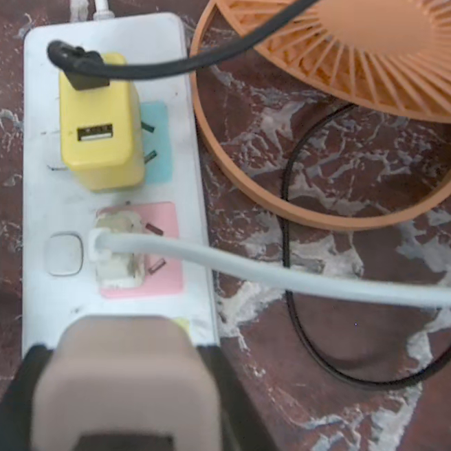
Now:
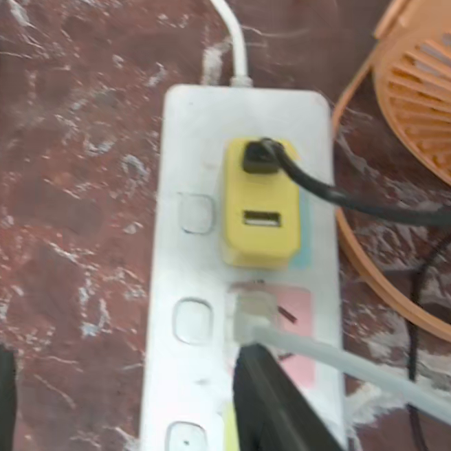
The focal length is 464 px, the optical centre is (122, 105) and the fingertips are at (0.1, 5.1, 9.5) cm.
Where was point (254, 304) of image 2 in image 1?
[116, 223]
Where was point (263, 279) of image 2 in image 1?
[129, 200]
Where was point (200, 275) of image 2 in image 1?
[68, 208]
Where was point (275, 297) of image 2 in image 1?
[141, 215]
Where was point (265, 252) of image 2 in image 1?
[98, 163]
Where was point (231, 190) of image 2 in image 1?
[64, 110]
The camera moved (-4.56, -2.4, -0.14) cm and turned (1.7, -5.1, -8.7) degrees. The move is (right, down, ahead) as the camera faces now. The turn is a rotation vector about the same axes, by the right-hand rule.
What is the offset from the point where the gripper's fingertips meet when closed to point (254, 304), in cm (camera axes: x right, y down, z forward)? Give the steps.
Match in image 1: (116, 223)
Lens distortion: small
With the camera's turn undone = (116, 223) rotated by (-1.7, 5.1, 8.7) degrees = (138, 239)
Disparity in x = 138 - 254 = -116 px
Pixels from centre = 138 - 122 = 16 px
Depth = (focal length * move right - pixels from centre * move ahead) / disparity = (464 * (-4.56) - 16 * (-0.14)) / (-116) = (-2115.84 - (-2.24)) / (-116) = -2113.6 / (-116) = 18.2 cm
Right of the camera ~ 5.2 cm
Down from the camera ~ 7.3 cm
Offset = (right, down, depth) - fingertips = (5.2, 7.3, 18.2) - (0.1, 5.1, 9.5) = (5.1, 2.2, 8.7) cm
Between the fingers? no
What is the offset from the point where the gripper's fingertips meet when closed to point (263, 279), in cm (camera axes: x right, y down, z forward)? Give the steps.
Match in image 1: (129, 200)
Lens distortion: small
With the camera's turn undone = (129, 200) rotated by (-1.7, 5.1, 8.7) degrees = (155, 218)
Disparity in x = 155 - 263 = -108 px
Pixels from centre = 155 - 122 = 33 px
Depth = (focal length * move right - pixels from centre * move ahead) / disparity = (464 * (-4.56) - 33 * (-0.14)) / (-108) = (-2115.84 - (-4.62)) / (-108) = -2111.22 / (-108) = 19.5 cm
Right of the camera ~ 6.0 cm
Down from the camera ~ 6.9 cm
Offset = (right, down, depth) - fingertips = (6.0, 6.9, 19.5) - (0.1, 5.1, 9.5) = (5.9, 1.8, 10.0) cm
Between the fingers? no
